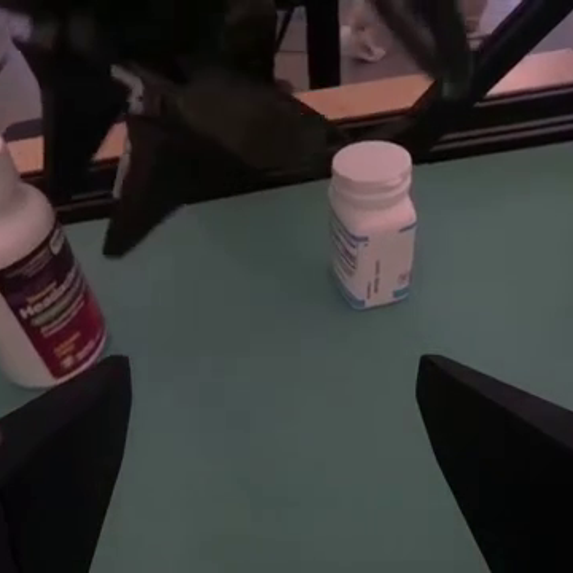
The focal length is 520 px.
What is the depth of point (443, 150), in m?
0.38
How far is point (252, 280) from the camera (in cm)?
32.6
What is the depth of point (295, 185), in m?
0.39
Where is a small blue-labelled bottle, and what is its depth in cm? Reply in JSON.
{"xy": [371, 223], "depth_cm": 25.2}
